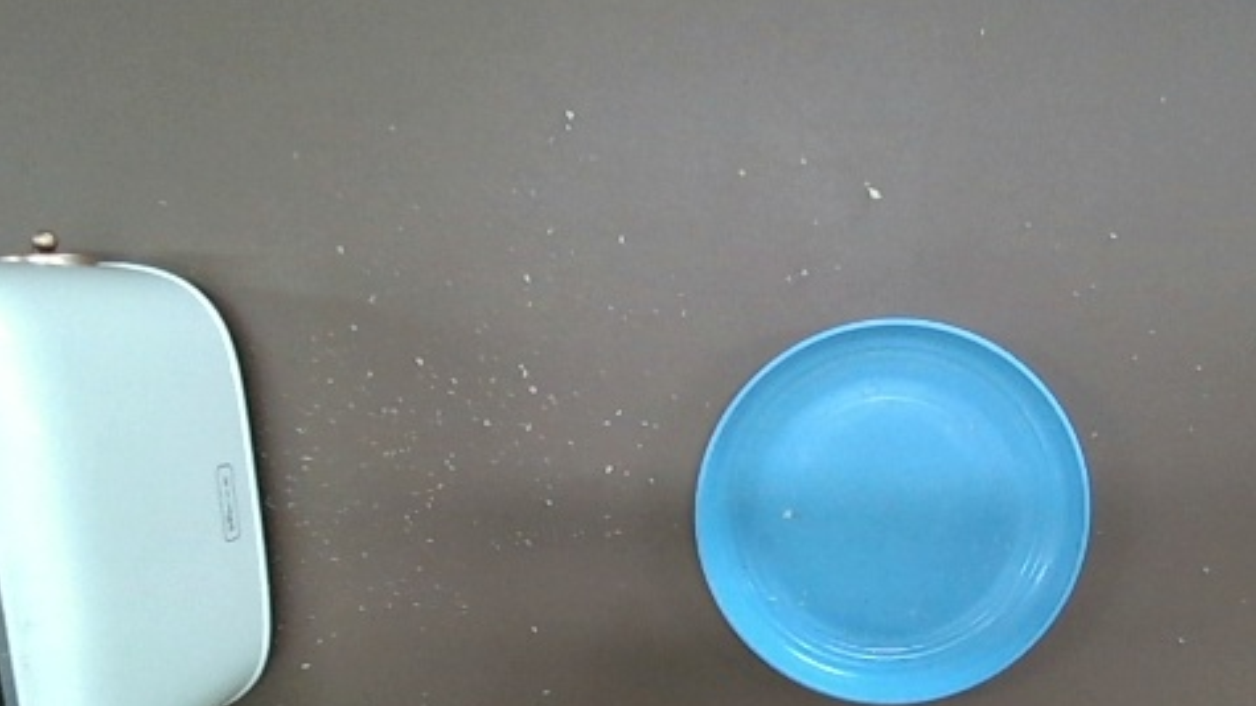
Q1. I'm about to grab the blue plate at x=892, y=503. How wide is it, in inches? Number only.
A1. 7.8

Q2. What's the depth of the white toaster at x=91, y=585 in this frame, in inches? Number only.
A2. 15.5

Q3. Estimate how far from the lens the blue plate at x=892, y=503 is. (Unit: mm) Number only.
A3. 531

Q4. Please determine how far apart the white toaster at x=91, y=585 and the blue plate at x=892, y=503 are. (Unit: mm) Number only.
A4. 355

